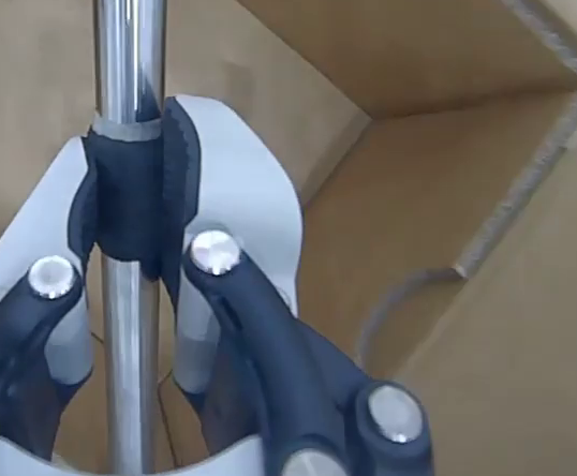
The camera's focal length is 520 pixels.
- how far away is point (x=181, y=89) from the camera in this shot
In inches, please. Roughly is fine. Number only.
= 12
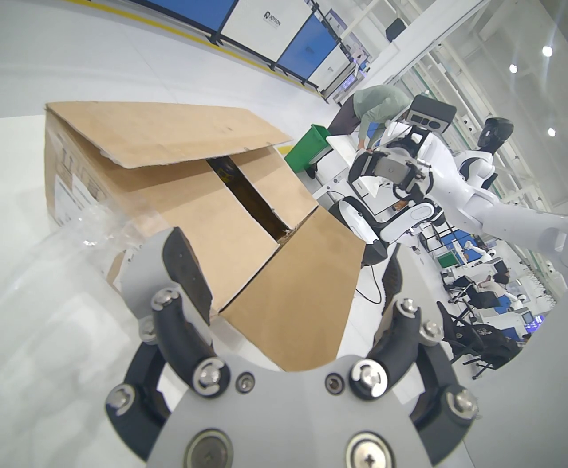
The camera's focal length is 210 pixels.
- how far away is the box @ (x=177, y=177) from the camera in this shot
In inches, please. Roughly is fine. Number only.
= 9
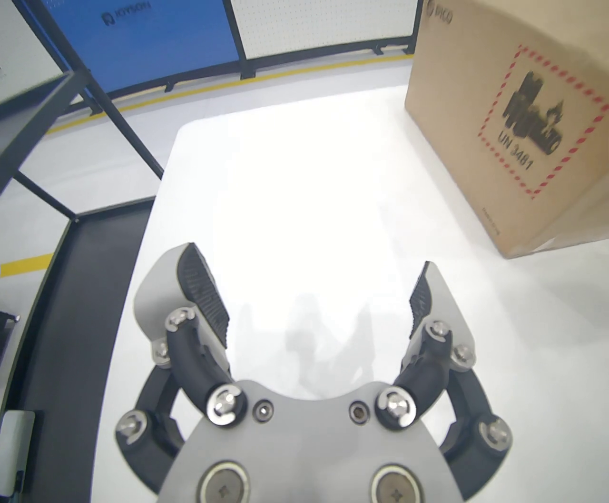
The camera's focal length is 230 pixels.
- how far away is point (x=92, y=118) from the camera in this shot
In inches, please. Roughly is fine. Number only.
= 74
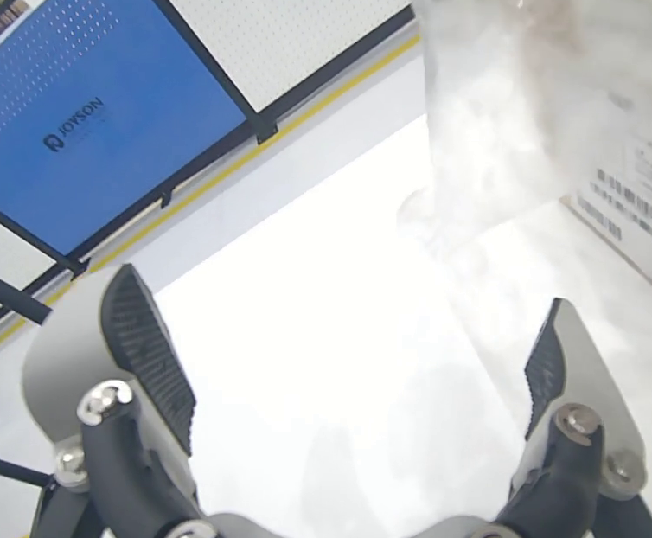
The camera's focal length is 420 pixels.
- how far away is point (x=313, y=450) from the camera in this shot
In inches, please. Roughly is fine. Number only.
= 9
